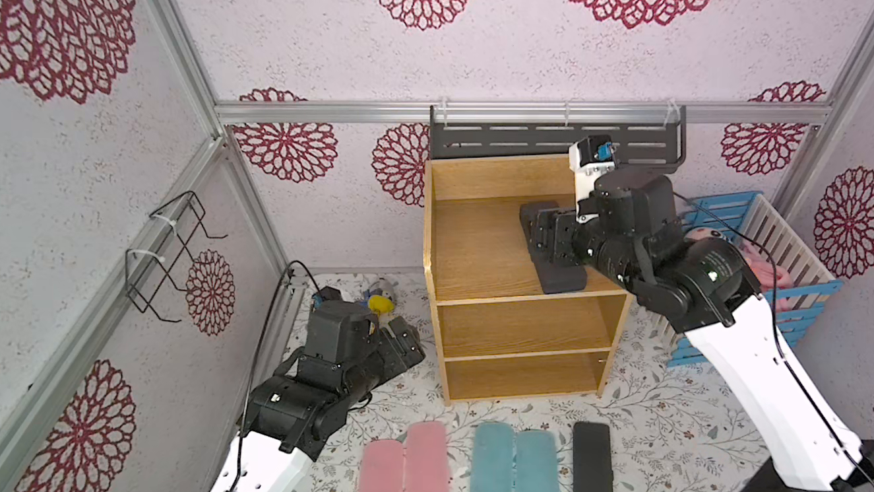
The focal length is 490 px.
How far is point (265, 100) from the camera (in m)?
0.945
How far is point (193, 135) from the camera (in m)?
0.915
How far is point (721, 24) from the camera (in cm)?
85.3
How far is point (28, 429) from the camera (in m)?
0.554
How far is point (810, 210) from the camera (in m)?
1.051
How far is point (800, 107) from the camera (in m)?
0.967
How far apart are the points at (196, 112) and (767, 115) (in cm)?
109.2
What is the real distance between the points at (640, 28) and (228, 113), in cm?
78.2
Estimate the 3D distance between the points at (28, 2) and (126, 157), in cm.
20.7
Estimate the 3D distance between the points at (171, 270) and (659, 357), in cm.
94.2
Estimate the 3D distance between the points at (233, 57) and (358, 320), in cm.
67.2
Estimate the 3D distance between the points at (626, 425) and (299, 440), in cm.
68.6
